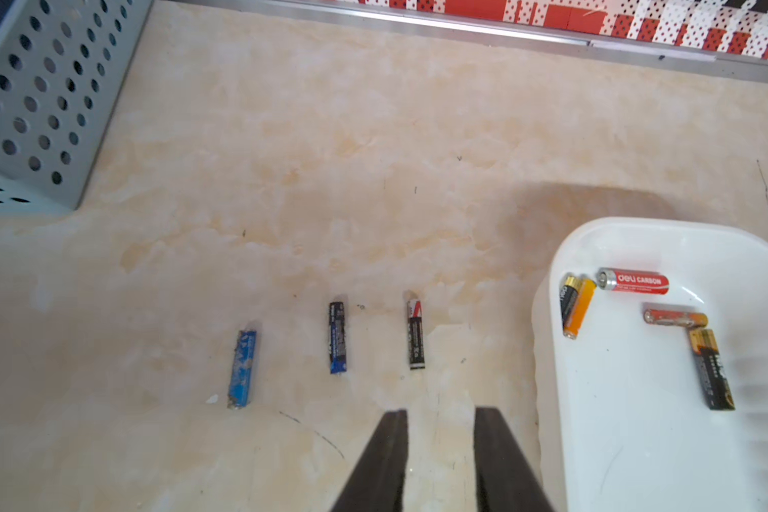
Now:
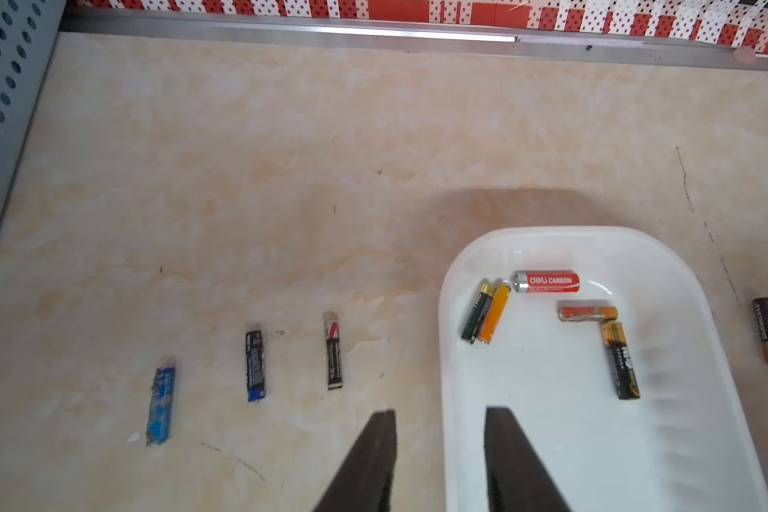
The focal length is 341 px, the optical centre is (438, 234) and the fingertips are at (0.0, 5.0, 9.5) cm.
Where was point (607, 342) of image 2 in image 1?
[697, 349]
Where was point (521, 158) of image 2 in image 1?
[600, 157]
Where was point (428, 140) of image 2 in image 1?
[507, 131]
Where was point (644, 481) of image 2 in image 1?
[737, 499]
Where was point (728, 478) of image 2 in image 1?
out of view
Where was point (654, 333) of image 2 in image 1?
[749, 344]
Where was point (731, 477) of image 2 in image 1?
out of view
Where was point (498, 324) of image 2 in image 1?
[583, 320]
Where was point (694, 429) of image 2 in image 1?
out of view
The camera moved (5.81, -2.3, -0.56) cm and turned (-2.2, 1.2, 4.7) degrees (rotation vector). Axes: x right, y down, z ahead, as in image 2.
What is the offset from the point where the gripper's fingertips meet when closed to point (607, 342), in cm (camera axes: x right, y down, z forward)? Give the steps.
In image 1: (697, 349)
Lens distortion: small
Corrected for the turn = (697, 349) rotated by (2.2, -1.2, -4.7) degrees = (691, 312)
Shift in x = 691 − 607 = 84 px
Pixels from centre = 691 − 438 = 253 px
Depth = (focal length × move right − pixels from centre × move ahead) / shift = (341 × 5.81 − 253 × (-0.56)) / 84 = (1981.21 − (-141.68)) / 84 = 2122.89 / 84 = 25.3 cm
Right of the camera ≈ 12.5 cm
Down from the camera ≈ 7.5 cm
Offset = (right, down, depth) − fingertips = (12.5, 7.5, 25.3) − (0.0, 5.0, 9.5) = (12.5, 2.5, 15.8) cm
Between the fingers? no
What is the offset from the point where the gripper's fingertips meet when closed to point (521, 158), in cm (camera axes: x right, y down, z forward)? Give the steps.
In image 1: (600, 157)
Lens distortion: small
Corrected for the turn = (600, 157) rotated by (2.2, -1.2, -4.7) degrees = (586, 131)
Shift in x = 586 − 521 = 65 px
Pixels from centre = 586 − 438 = 148 px
Depth = (focal length × move right − pixels from centre × move ahead) / shift = (341 × 5.81 − 148 × (-0.56)) / 65 = (1981.21 − (-82.88)) / 65 = 2064.09 / 65 = 31.8 cm
Right of the camera ≈ 7.7 cm
Down from the camera ≈ -6.6 cm
Offset = (right, down, depth) − fingertips = (7.7, -6.6, 31.8) − (0.0, 5.0, 9.5) = (7.7, -11.6, 22.3) cm
Between the fingers? no
